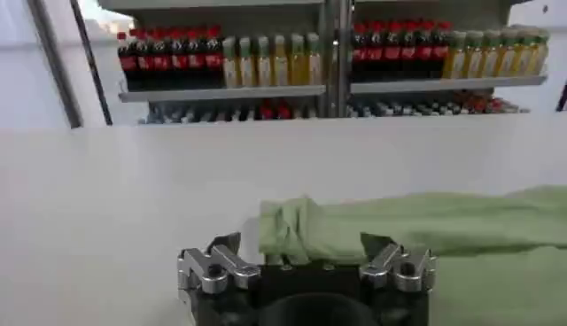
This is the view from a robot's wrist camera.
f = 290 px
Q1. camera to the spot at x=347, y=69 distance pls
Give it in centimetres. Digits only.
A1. 115.3

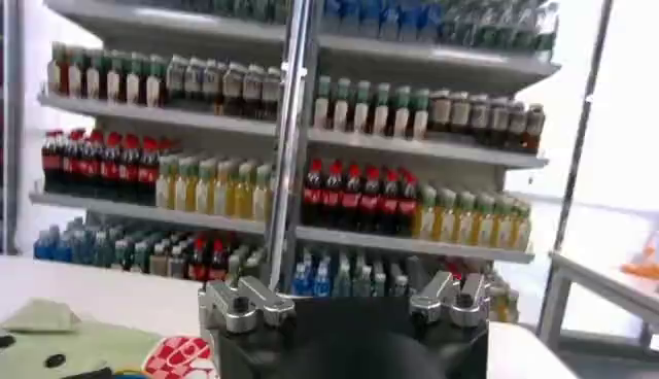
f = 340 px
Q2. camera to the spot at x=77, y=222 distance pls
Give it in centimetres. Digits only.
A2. 141.2

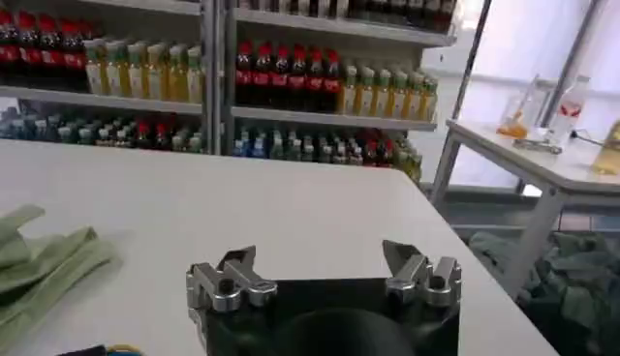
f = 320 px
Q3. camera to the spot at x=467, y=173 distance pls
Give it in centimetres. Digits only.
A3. 224.0

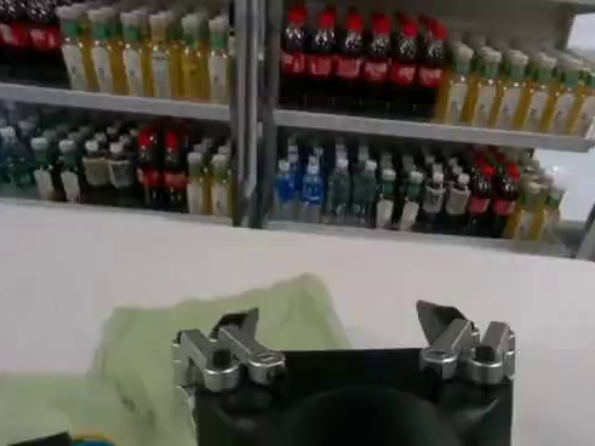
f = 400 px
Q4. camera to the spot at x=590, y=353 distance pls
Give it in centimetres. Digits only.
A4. 29.5

